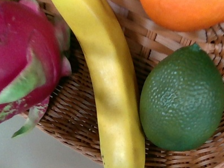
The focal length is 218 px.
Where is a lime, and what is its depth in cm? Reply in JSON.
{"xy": [182, 105], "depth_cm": 15.1}
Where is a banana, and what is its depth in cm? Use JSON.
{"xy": [111, 87], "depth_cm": 17.8}
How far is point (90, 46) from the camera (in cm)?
17.9
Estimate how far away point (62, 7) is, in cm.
16.7
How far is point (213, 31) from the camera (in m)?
0.18
